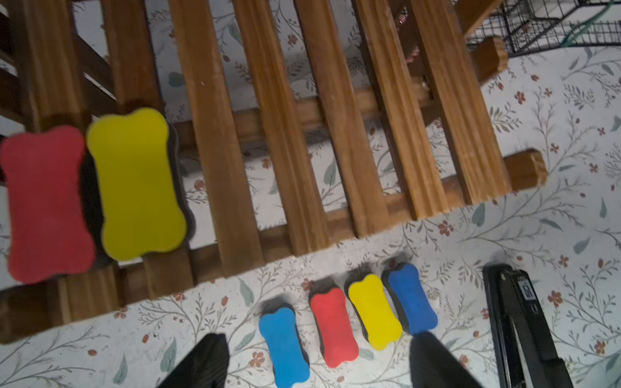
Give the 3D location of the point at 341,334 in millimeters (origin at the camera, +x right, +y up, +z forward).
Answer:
(32, -133, 277)

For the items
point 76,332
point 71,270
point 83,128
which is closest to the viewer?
point 71,270

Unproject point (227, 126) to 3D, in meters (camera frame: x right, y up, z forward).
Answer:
(-0.049, 0.038, 0.162)

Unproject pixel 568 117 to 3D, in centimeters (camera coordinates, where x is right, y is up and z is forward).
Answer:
(35.7, 9.9, 37.1)

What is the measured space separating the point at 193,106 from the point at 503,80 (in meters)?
0.401

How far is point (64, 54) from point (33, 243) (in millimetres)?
101

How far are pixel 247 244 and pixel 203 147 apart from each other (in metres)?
0.059

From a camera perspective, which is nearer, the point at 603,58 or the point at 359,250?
the point at 359,250

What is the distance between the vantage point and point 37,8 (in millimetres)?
158

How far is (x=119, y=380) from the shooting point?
27.1cm

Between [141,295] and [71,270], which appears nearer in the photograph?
[71,270]

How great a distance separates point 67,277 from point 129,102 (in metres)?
0.095

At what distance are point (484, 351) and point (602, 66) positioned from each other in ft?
1.376

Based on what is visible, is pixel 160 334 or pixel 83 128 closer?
pixel 83 128

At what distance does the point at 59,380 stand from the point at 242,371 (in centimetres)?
17.1

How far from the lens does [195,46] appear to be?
0.165 m

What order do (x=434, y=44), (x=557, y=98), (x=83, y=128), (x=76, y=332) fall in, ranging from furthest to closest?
(x=557, y=98) → (x=76, y=332) → (x=434, y=44) → (x=83, y=128)

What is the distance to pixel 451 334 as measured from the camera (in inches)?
12.28

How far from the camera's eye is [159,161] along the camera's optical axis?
0.141 m

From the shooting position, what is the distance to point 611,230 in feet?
1.164

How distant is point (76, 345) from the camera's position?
0.271m

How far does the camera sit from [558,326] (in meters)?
0.328

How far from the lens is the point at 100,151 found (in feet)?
0.453
